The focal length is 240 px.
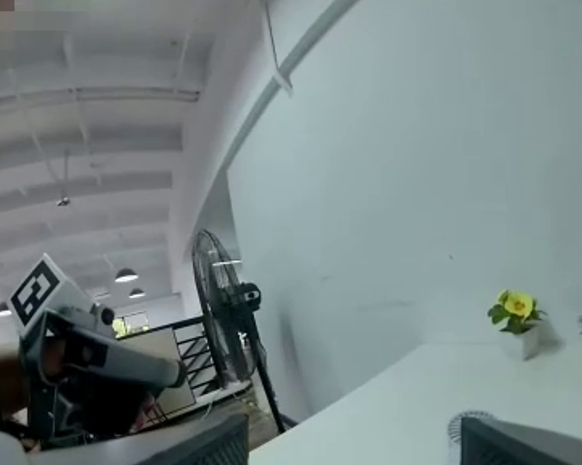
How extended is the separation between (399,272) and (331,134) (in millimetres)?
590

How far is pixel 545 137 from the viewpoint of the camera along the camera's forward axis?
0.348 meters

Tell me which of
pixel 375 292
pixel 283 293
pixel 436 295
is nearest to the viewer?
pixel 436 295

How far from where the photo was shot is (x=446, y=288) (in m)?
0.558

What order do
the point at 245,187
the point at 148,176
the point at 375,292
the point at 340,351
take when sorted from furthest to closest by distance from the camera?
1. the point at 148,176
2. the point at 245,187
3. the point at 340,351
4. the point at 375,292

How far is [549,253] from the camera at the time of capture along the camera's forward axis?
33.8 cm

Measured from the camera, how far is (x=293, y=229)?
119.9cm

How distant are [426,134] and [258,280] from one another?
1.313 meters

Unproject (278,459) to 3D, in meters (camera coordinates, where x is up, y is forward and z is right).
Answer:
(-0.346, 0.283, -0.040)

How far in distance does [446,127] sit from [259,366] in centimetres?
122.4

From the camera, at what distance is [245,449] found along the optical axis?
0.067 m

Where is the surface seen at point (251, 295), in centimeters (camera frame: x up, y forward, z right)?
(-30.3, 119.9, -20.2)

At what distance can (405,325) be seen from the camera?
0.666 metres

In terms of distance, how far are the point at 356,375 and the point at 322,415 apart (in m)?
0.576

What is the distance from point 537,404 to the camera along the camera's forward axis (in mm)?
177

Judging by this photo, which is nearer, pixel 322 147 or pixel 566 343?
pixel 566 343

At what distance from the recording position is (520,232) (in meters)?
0.399

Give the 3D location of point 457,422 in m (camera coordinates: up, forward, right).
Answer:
(-0.231, 0.193, 0.199)

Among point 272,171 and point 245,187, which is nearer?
point 272,171

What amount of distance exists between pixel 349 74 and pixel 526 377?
3.479 ft

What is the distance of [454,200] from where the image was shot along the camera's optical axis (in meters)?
0.546

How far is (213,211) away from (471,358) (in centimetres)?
259.8

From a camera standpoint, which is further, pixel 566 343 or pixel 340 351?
pixel 340 351
